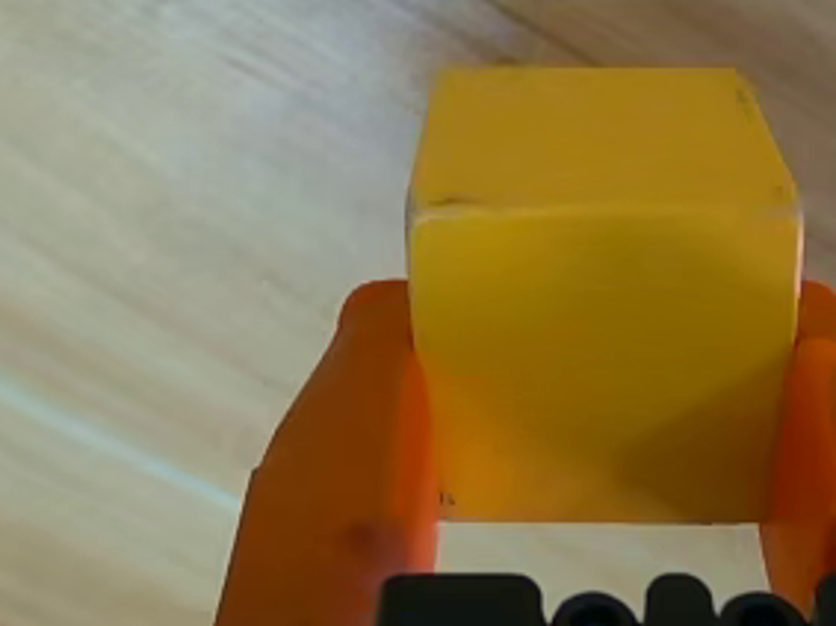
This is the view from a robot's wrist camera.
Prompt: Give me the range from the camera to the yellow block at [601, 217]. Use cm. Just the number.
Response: 12

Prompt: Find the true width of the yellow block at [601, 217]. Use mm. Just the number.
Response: 40

